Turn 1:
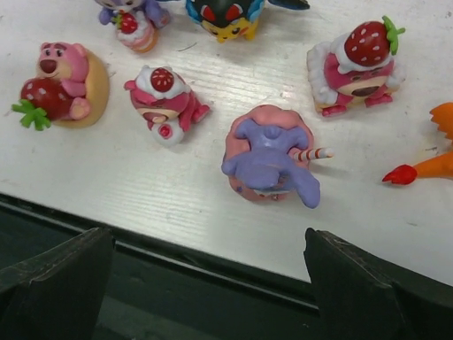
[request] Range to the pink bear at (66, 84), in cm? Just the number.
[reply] 23.2
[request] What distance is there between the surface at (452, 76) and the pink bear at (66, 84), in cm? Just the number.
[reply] 24.9
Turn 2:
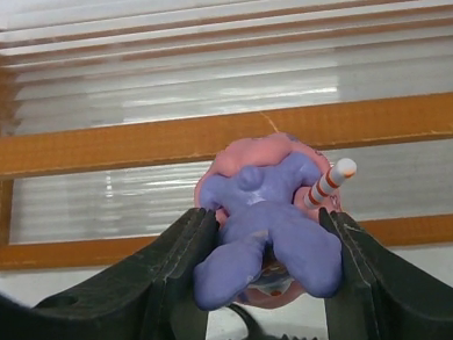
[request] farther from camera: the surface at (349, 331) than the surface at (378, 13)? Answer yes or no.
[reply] no
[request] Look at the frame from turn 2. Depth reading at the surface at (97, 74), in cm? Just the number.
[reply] 40.5
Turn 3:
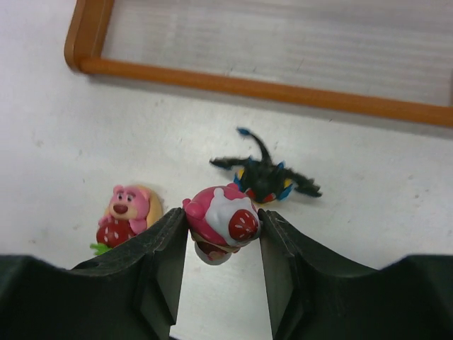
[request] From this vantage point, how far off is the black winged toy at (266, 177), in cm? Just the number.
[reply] 20.8
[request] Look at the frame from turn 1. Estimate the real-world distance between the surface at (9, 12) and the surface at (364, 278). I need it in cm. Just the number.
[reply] 32.9
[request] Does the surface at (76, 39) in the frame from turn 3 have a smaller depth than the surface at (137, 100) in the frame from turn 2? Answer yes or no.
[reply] yes
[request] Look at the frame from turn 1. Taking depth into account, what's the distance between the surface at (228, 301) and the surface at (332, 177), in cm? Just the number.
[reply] 11.4
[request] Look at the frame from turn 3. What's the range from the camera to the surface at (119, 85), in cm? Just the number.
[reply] 30.0
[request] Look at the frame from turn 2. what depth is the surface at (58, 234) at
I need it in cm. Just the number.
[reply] 38.6
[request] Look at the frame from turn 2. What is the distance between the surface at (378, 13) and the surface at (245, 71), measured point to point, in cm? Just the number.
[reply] 12.0
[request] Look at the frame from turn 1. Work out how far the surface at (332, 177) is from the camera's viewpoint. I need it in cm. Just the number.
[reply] 23.6
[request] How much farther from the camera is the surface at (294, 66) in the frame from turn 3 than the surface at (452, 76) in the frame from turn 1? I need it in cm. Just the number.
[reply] 5.0
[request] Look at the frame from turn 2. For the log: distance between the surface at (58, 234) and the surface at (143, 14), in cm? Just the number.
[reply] 19.9
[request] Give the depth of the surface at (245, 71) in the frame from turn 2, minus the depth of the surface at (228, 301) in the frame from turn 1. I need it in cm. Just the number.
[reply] 13.0
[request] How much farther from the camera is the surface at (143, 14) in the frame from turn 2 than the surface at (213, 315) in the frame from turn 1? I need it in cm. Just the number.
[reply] 15.1
